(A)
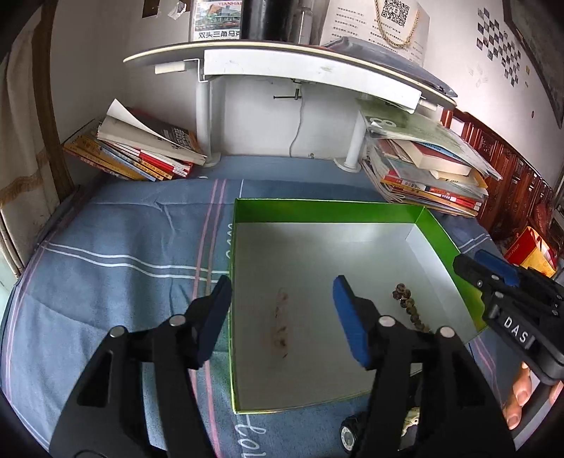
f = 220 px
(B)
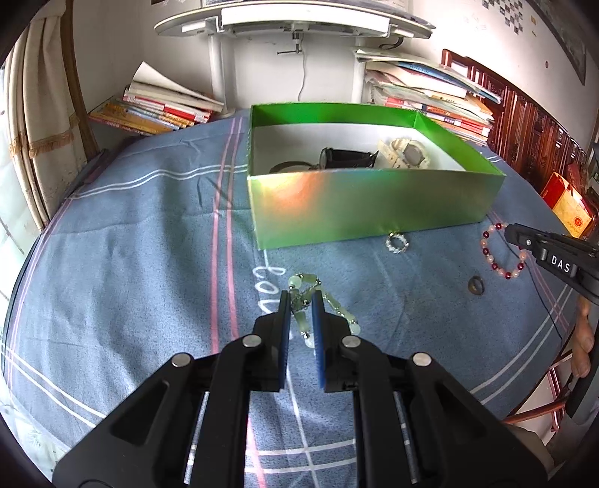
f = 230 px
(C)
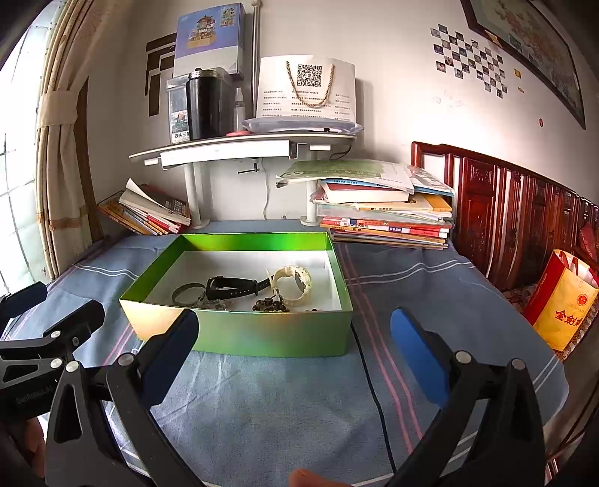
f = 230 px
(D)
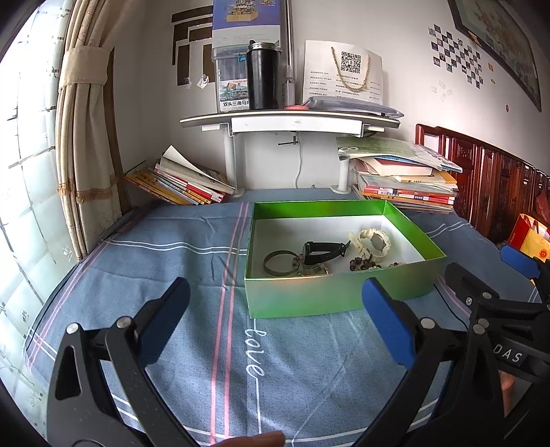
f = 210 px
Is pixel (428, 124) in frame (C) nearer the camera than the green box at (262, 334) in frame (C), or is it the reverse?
The green box at (262, 334) in frame (C), it seems.

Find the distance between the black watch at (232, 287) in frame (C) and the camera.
Depth: 0.357 metres.

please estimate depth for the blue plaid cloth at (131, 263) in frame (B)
That's 0.183 metres.

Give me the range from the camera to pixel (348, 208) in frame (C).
The camera is 0.456 metres from pixel (348, 208) in frame (C).

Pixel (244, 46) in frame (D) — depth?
It's 0.361 metres away.

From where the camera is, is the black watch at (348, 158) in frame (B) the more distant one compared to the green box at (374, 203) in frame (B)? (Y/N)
Y.

